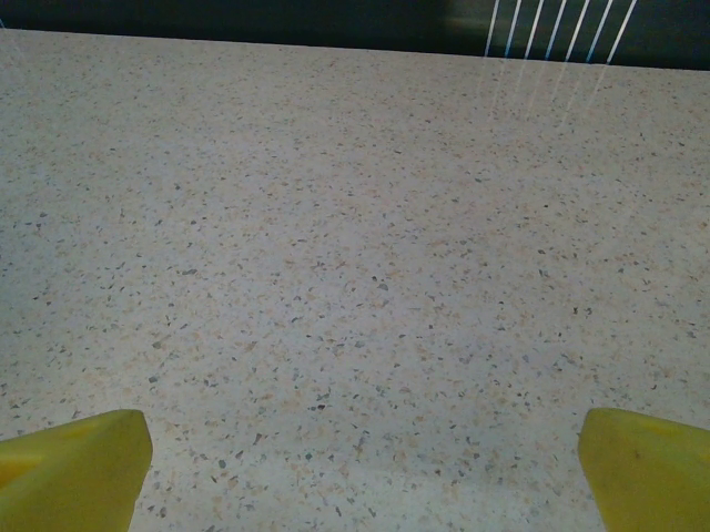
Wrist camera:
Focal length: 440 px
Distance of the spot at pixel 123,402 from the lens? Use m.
0.181 m
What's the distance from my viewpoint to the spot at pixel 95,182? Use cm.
27.7 cm
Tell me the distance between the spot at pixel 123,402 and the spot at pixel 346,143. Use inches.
8.3 in
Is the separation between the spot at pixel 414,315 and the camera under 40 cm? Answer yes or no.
yes
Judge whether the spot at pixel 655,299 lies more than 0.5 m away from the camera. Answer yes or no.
no
